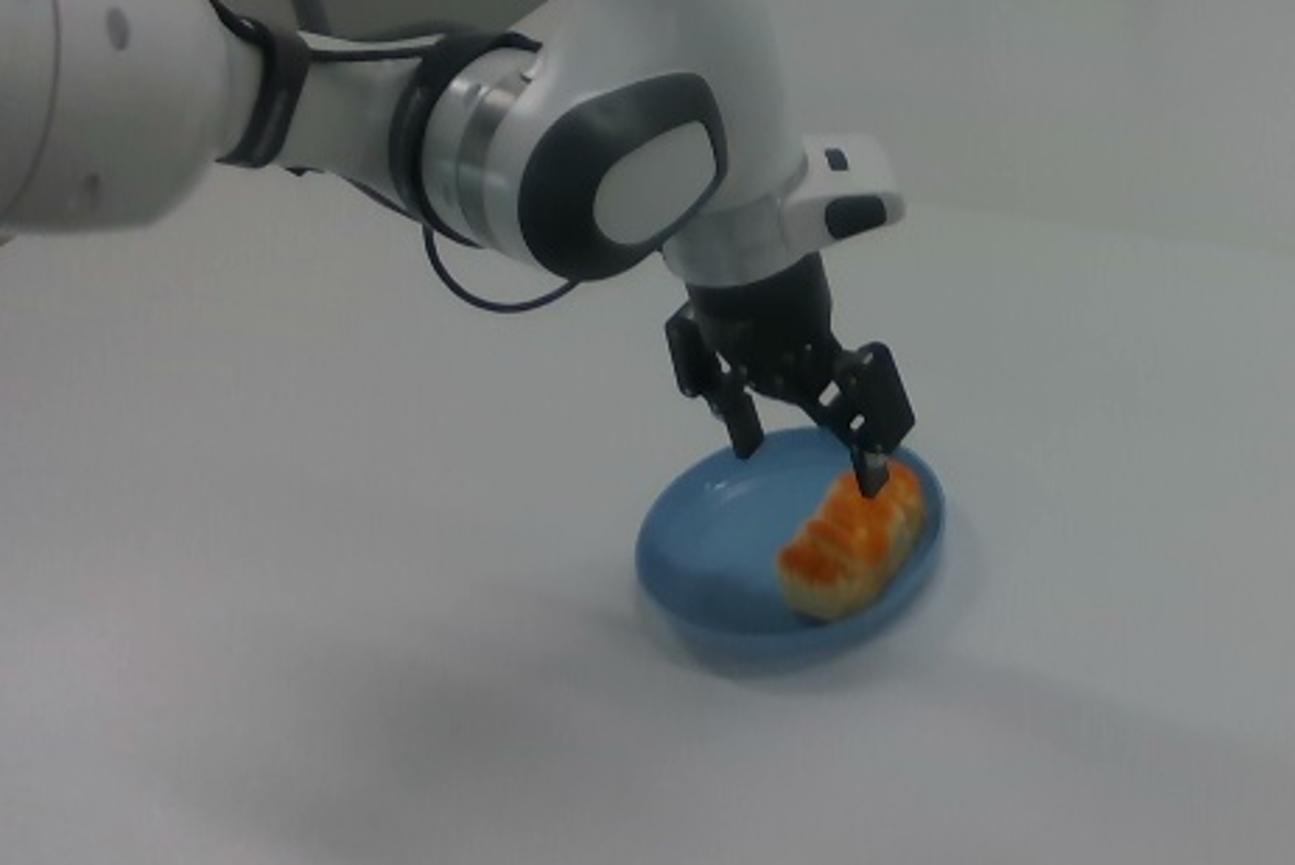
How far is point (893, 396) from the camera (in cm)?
92.6
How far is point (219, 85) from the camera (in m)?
0.610
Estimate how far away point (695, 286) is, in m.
0.895
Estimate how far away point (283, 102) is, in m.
0.753
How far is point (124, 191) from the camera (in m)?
0.590
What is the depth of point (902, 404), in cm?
93.3
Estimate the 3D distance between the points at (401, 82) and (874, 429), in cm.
30.8
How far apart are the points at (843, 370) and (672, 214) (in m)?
0.175
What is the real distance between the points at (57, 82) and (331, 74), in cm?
21.6
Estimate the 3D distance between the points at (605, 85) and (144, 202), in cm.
21.8
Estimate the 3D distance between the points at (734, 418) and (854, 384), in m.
0.121
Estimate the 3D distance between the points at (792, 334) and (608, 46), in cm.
20.5
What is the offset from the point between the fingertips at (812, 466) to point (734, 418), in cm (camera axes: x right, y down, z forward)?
-4.6, -2.8, -0.1
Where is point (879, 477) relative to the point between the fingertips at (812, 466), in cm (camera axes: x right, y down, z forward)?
4.0, 0.2, -4.3
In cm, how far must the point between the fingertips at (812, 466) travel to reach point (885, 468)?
5.9
